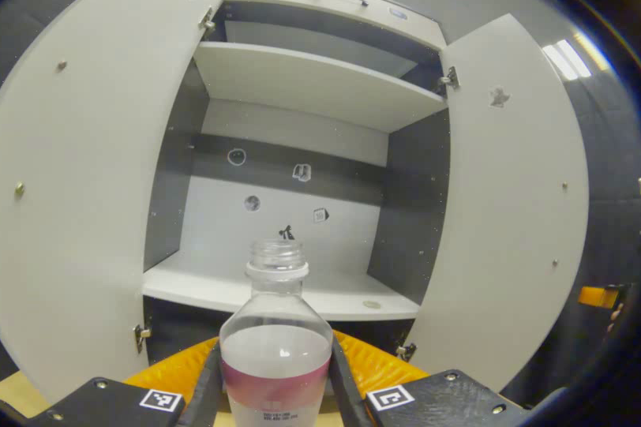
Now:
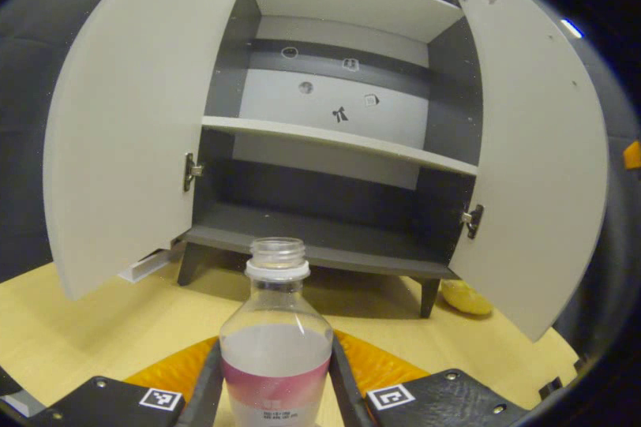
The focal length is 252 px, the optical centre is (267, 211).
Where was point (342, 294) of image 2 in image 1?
hidden
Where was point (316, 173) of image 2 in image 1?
hidden
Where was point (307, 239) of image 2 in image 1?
hidden
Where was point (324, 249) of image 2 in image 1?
hidden
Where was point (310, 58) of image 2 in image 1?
[259, 164]
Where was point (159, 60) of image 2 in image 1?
[81, 275]
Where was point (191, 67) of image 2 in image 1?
[119, 247]
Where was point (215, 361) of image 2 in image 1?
on the gripper
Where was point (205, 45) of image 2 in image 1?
[133, 205]
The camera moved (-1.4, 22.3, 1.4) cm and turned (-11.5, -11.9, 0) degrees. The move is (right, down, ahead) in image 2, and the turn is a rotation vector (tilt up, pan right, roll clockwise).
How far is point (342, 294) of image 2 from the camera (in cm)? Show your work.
Same point in image 1: hidden, so can't triangulate
Depth by eye ≈ 50.5 cm
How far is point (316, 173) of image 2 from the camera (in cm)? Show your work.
Same point in image 1: hidden, so can't triangulate
Depth by eye ≈ 62.8 cm
